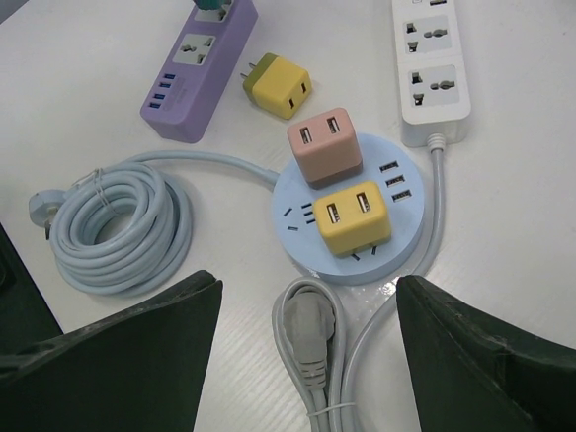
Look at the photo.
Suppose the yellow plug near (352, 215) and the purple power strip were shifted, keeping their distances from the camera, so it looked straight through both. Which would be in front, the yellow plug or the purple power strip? the yellow plug
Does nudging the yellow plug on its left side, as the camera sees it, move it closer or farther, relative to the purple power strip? farther
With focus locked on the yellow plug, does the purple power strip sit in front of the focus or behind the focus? behind the focus
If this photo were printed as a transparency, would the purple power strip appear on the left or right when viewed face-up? left
